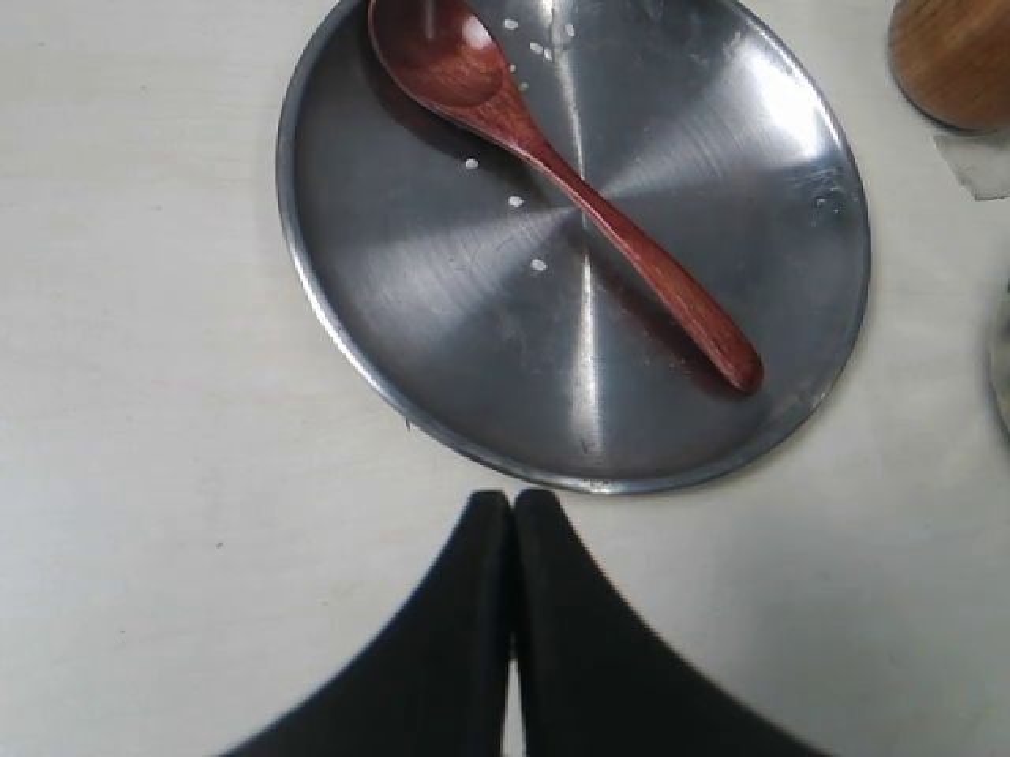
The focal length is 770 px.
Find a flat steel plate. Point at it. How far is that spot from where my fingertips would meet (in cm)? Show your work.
Where the fingertips would meet: pixel (513, 550), depth: about 12.0 cm
Flat steel plate: pixel (726, 190), depth: about 27.8 cm
Forward = object depth - fingertip depth = 27.8 - 12.0 = 15.8 cm
Right of the fingertips: about 7.8 cm
Down from the fingertips: about -8.7 cm
Total distance = sqrt(forward^2 + right^2 + down^2) = sqrt(15.8^2 + 7.8^2 + (-8.7)^2) = 19.7 cm
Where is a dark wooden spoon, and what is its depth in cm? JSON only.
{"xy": [553, 166], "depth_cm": 25.1}
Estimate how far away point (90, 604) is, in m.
0.198
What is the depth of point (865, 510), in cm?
25.8
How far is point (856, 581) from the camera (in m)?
0.250
